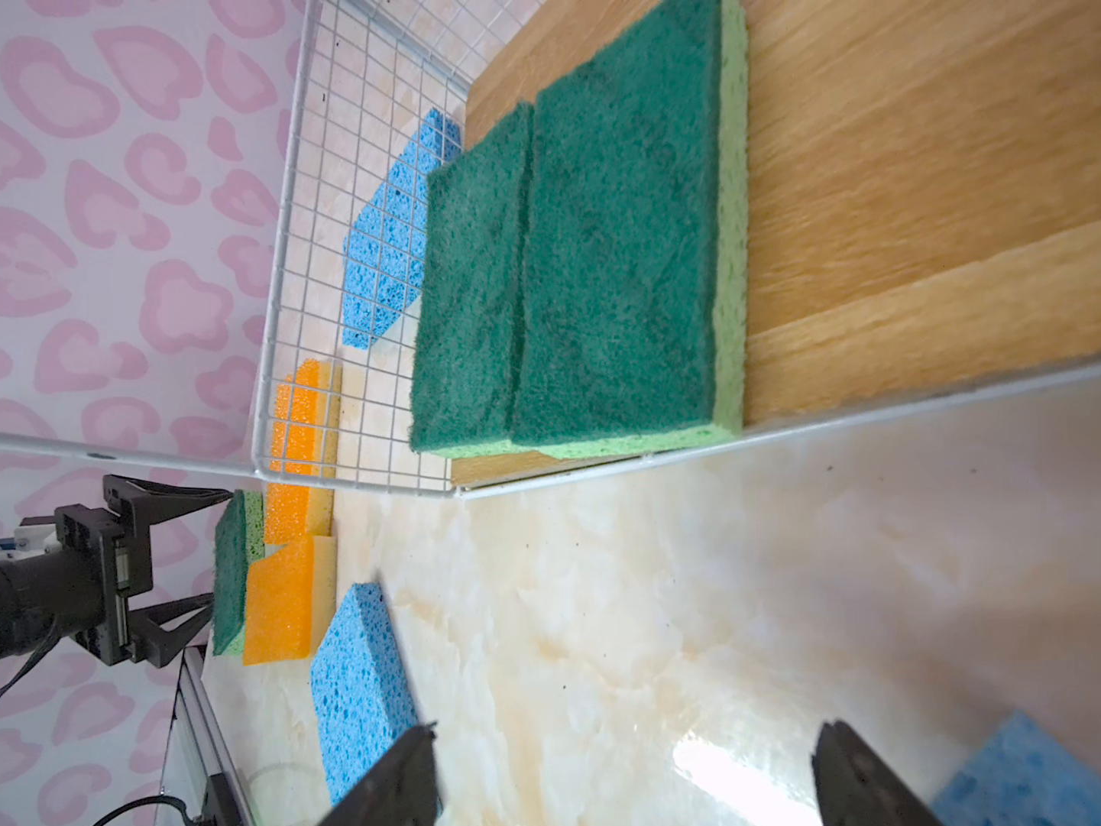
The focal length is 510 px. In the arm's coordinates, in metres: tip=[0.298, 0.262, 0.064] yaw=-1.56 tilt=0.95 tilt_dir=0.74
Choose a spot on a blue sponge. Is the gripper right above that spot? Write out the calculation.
Blue sponge: at (359, 679)
Going straight down, the gripper lands at: (762, 697)
Offset right in the picture ≈ -0.214 m
Offset up in the picture ≈ -0.021 m (measured in the arm's xy plane; from this camera angle, the point appears above the landing spot)
Picture right, in the arm's axes = (cos(yaw), sin(yaw)) = (cos(-1.56), sin(-1.56)) = (0.011, -1.000)
Picture up, in the arm's axes = (-sin(yaw), cos(yaw)) = (1.000, 0.011)
Move = offset right * picture right + offset up * picture up = -0.214 * (0.011, -1.000) + (-0.021) * (1.000, 0.011) = (-0.023, 0.214) m
New position = tip + move = (0.298, 0.262) + (-0.023, 0.214) = (0.275, 0.476) m
Length of the move = sqrt((-0.023)^2 + 0.214^2) = 0.215 m
Lined up (within 0.02 m)? 0.215 >= 0.02, so no
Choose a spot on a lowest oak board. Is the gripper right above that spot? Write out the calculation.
Lowest oak board: at (1041, 183)
Going straight down, the gripper lands at: (762, 697)
Offset right in the picture ≈ 0.070 m
Offset up in the picture ≈ 0.098 m
Picture right, in the arm's axes = (cos(yaw), sin(yaw)) = (cos(-1.56), sin(-1.56)) = (0.011, -1.000)
Picture up, in the arm's axes = (-sin(yaw), cos(yaw)) = (1.000, 0.011)
Move = offset right * picture right + offset up * picture up = 0.070 * (0.011, -1.000) + 0.098 * (1.000, 0.011) = (0.099, -0.069) m
New position = tip + move = (0.298, 0.262) + (0.099, -0.069) = (0.397, 0.193) m
Length of the move = sqrt(0.099^2 + (-0.069)^2) = 0.121 m
Lined up (within 0.02 m)? 0.121 >= 0.02, so no
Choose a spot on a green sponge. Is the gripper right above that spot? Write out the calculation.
Green sponge: at (639, 189)
Going straight down, the gripper lands at: (762, 697)
Offset right in the picture ≈ -0.011 m
Offset up in the picture ≈ 0.126 m
Picture right, in the arm's axes = (cos(yaw), sin(yaw)) = (cos(-1.56), sin(-1.56)) = (0.011, -1.000)
Picture up, in the arm's axes = (-sin(yaw), cos(yaw)) = (1.000, 0.011)
Move = offset right * picture right + offset up * picture up = -0.011 * (0.011, -1.000) + 0.126 * (1.000, 0.011) = (0.126, 0.012) m
New position = tip + move = (0.298, 0.262) + (0.126, 0.012) = (0.424, 0.274) m
Length of the move = sqrt(0.126^2 + 0.012^2) = 0.127 m
Lined up (within 0.02 m)? 0.127 >= 0.02, so no
